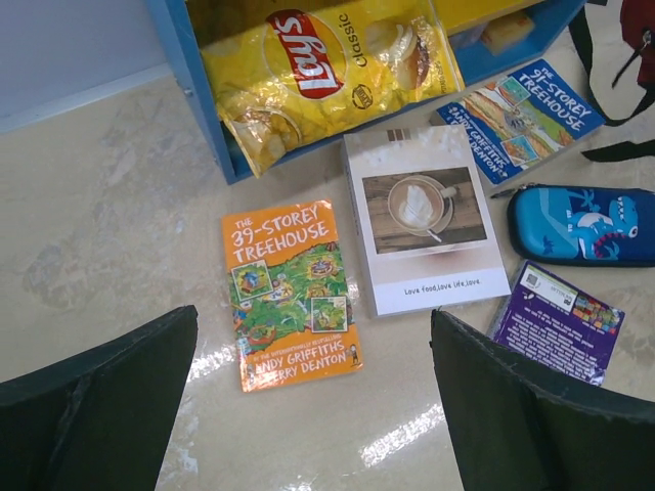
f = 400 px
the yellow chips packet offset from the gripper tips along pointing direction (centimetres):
28.5
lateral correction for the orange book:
left
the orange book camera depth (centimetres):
43.8
